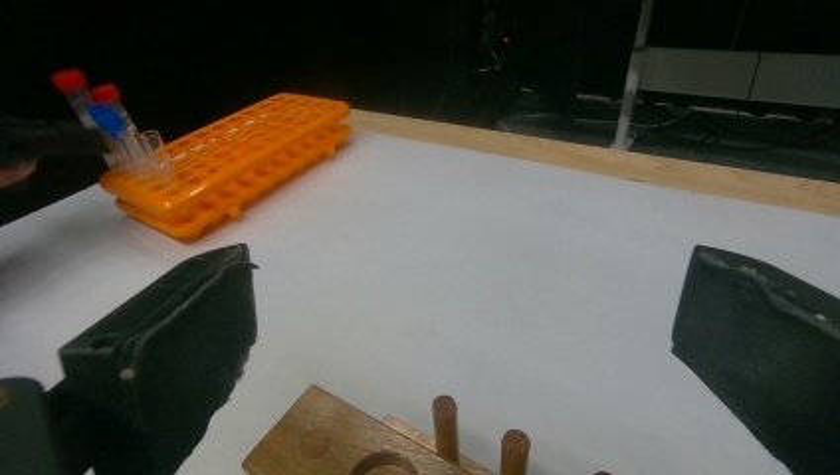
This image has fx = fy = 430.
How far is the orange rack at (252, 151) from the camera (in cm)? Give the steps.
Physical size ≈ 24.3 cm
Edges: (130, 215), (347, 113)
Size in pixels = √((347 − 130)² + (215 − 113)²) = 240 px
Depth = focal length × physical size ÷ size in pixels = 430 × 24.3 ÷ 240 = 43.5 cm
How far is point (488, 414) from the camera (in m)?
0.234
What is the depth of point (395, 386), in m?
0.254
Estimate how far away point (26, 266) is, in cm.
38.6
